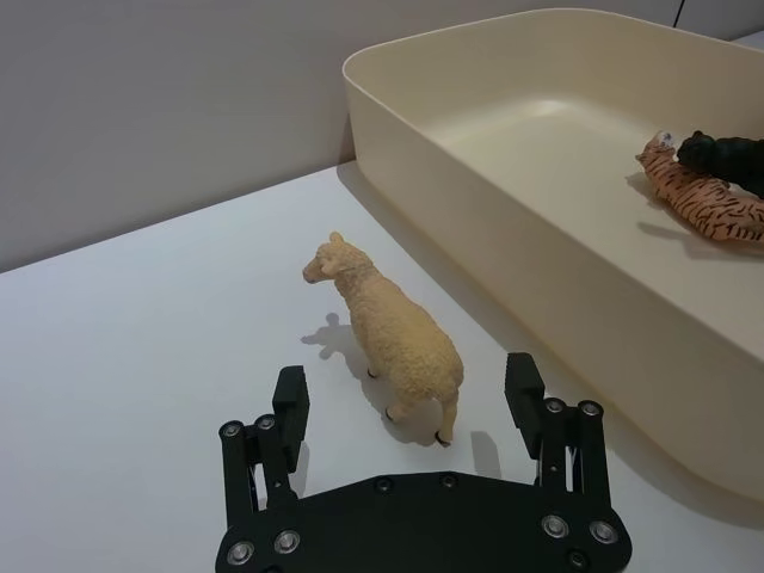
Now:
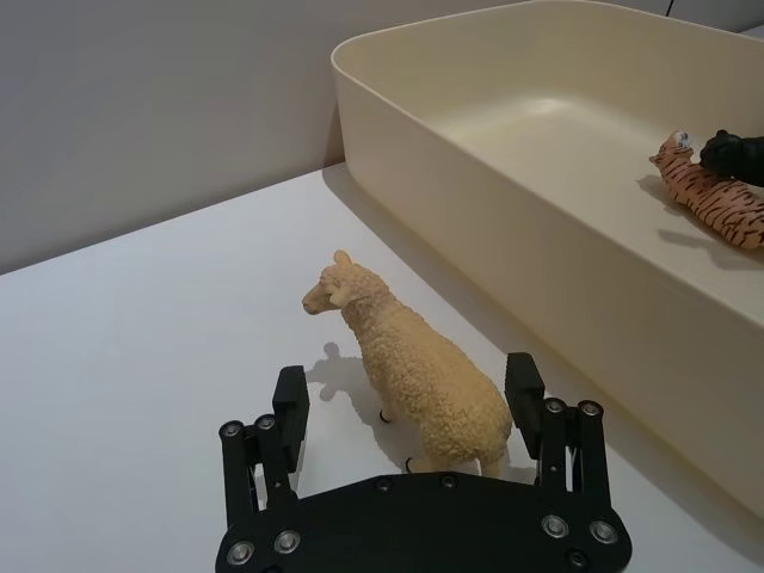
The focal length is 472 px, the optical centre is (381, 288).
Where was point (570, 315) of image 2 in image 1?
[530, 291]
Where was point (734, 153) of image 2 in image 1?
[706, 152]
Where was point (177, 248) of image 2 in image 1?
[207, 233]
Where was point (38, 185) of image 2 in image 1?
[97, 179]
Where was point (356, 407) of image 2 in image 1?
[349, 365]
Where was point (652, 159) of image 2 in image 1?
[637, 157]
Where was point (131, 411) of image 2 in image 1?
[167, 361]
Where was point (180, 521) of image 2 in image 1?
[202, 443]
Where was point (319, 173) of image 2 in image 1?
[334, 170]
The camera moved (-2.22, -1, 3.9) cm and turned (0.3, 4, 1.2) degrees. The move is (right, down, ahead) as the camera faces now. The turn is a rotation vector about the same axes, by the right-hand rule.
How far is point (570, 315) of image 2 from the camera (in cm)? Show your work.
Same point in image 1: (530, 291)
Lens distortion: small
With the camera's turn undone = (530, 291) rotated by (-0.3, -4, -1.2) degrees = (495, 291)
Shift in x = 495 − 570 = -75 px
Pixels from centre = 495 − 381 = 114 px
Depth = (focal length × move right − pixels from centre × move ahead) ÷ shift = (472 × (-2.22) − 114 × 3.9) ÷ (-75) = (-1047.84 − 444.6) ÷ (-75) = -1492.44 ÷ (-75) = 19.9 cm
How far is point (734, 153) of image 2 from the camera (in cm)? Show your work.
Same point in image 1: (706, 152)
Lens distortion: small
With the camera's turn undone = (706, 152) rotated by (-0.3, -4, -1.2) degrees = (656, 154)
Shift in x = 656 − 734 = -78 px
Pixels from centre = 656 − 381 = 275 px
Depth = (focal length × move right − pixels from centre × move ahead) ÷ shift = (472 × (-2.22) − 275 × 3.9) ÷ (-78) = (-1047.84 − 1072.5) ÷ (-78) = -2120.34 ÷ (-78) = 27.2 cm
